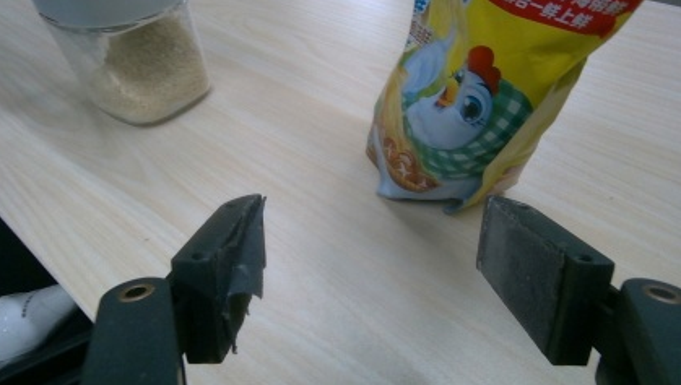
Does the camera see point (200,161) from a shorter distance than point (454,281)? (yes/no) No.
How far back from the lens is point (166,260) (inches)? 6.8 inches.
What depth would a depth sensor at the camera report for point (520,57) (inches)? 4.8 inches.
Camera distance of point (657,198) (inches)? 8.2 inches.
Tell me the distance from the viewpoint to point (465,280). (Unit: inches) 6.7 inches.
